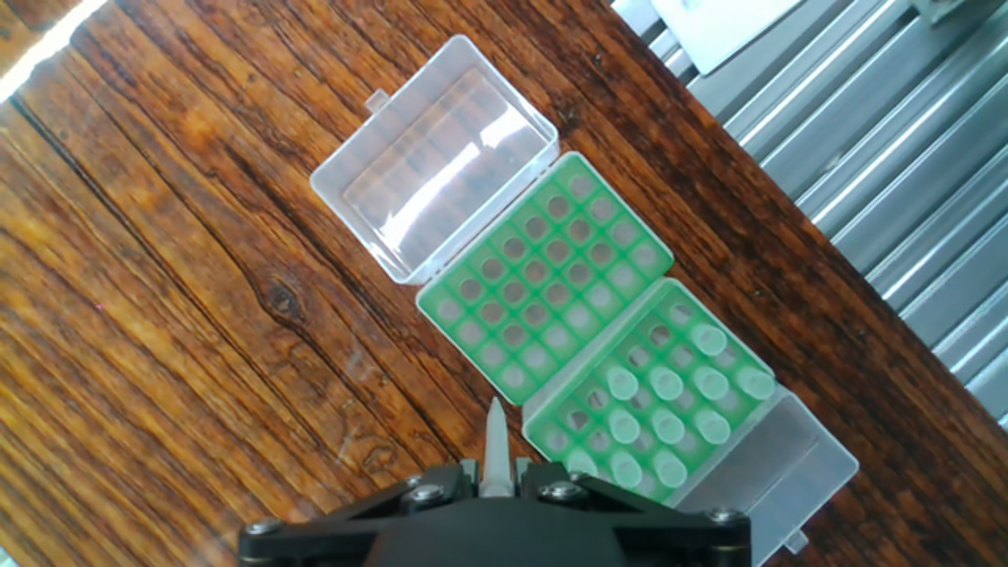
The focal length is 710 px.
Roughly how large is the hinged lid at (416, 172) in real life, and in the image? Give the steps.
Actual size ≈ 12.7 cm
Edges: (354, 233), (510, 84)
Size in pixels = √((510 − 354)² + (233 − 84)²) = 216 px
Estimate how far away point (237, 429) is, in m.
0.535
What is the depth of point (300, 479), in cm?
54.0
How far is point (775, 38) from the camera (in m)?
0.513
